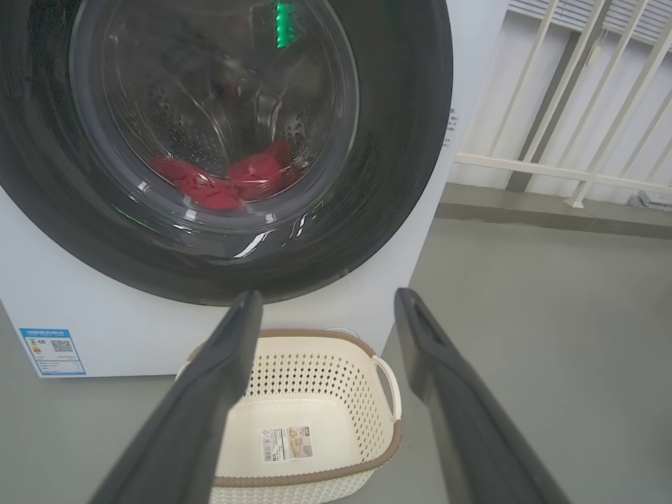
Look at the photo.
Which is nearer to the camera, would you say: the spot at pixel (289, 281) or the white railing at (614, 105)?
the spot at pixel (289, 281)
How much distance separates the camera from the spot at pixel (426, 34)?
34.3 cm
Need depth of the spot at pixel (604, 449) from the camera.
64.1 cm
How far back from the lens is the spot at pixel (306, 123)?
47.5 cm
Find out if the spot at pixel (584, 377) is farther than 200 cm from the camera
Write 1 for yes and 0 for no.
0
